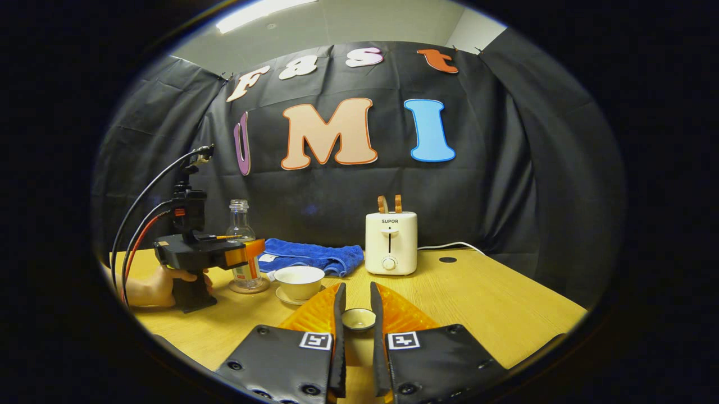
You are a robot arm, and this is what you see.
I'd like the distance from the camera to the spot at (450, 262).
From the lens, the spot at (450, 262) is about 46.9 cm away.
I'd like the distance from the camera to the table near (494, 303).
From the lens, the table near (494, 303) is about 20.5 cm away.
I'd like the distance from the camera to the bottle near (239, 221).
From the lens, the bottle near (239, 221) is about 29.8 cm away.
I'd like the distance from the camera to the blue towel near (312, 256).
From the lens, the blue towel near (312, 256) is about 47.2 cm away.
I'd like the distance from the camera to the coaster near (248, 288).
From the lens, the coaster near (248, 288) is about 28.9 cm away.
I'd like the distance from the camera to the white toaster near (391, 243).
From the lens, the white toaster near (391, 243) is about 40.6 cm away.
